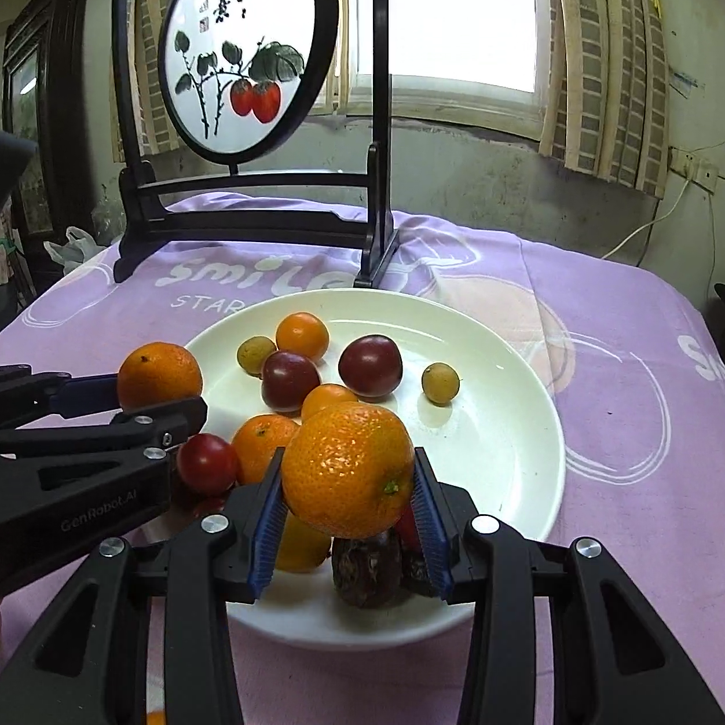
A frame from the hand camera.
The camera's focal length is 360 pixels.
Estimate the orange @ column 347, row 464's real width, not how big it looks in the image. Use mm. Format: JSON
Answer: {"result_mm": 37}
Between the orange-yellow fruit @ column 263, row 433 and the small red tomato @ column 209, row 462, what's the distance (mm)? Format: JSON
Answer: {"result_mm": 33}
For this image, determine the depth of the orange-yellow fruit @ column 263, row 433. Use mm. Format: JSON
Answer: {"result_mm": 170}
